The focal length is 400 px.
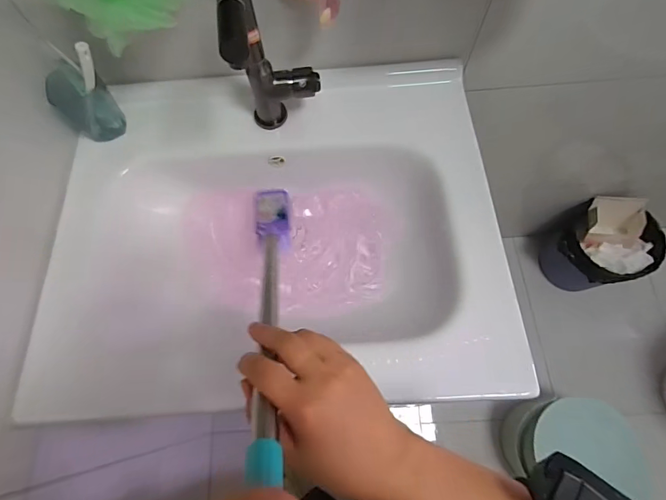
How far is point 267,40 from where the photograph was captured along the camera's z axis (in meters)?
0.582

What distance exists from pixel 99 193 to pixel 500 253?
1.818 feet

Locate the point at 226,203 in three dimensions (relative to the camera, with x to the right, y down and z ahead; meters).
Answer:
(-0.178, -0.079, 0.646)

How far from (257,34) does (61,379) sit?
1.574ft

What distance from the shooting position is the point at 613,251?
1.259 m

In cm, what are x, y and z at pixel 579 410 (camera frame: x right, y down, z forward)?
(58.5, 37.6, 102.8)

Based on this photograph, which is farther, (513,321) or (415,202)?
(415,202)

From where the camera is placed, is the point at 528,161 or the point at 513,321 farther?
the point at 528,161

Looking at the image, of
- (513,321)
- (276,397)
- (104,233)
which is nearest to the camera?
(276,397)

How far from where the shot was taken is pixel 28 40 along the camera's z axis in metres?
0.440

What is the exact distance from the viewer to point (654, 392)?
1.396 meters

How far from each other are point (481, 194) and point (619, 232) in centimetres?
104.3

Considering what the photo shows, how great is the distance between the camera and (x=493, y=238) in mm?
529

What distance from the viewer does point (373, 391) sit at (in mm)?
302

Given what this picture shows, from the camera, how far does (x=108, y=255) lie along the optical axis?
553 mm

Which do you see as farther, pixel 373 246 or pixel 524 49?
pixel 524 49

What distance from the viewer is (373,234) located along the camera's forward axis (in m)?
0.639

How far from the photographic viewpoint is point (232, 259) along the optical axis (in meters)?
0.650

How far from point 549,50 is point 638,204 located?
0.550m

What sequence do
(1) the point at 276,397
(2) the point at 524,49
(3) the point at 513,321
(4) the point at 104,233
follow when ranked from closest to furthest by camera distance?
(1) the point at 276,397, (3) the point at 513,321, (4) the point at 104,233, (2) the point at 524,49

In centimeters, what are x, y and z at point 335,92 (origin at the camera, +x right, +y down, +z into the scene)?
(0.3, -26.0, 63.2)

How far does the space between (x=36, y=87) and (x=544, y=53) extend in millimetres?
1395

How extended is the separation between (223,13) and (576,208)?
1324 millimetres
